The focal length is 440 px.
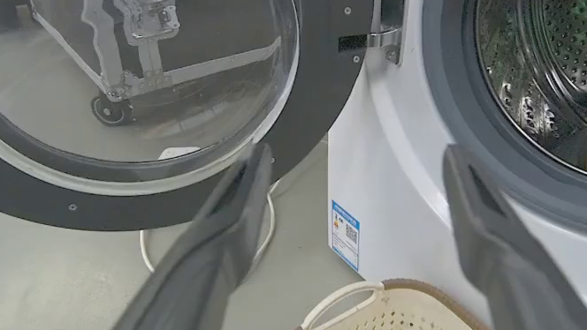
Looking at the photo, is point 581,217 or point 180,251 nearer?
point 180,251

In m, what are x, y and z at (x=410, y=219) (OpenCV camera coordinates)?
(0.151, 0.071, 0.551)

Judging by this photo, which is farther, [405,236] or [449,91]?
[405,236]

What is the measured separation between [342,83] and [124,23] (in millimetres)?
228

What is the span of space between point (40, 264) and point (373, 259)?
600 mm

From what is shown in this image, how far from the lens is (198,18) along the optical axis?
35.7 cm

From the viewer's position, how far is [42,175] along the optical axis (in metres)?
0.38

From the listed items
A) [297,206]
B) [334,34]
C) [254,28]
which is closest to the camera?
[254,28]

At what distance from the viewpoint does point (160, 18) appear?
0.36m

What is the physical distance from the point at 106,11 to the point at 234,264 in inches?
12.93

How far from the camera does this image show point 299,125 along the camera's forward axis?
1.608 feet

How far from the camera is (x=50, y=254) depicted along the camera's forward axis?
2.806ft

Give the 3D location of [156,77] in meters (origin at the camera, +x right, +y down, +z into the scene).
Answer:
(-0.116, -0.075, 0.379)

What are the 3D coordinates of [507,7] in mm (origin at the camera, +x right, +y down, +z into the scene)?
(354, -261, 663)

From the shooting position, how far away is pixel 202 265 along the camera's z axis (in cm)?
8.0

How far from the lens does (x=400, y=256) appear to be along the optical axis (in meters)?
0.60

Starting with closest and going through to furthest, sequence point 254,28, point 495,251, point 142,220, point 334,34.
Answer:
point 495,251 → point 254,28 → point 334,34 → point 142,220

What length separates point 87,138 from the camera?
39.4 centimetres

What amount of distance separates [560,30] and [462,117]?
0.37m

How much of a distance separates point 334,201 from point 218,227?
61.7cm

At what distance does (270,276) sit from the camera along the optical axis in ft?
2.54

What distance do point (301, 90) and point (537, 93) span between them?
45.2 cm

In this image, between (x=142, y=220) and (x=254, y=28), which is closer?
(x=254, y=28)
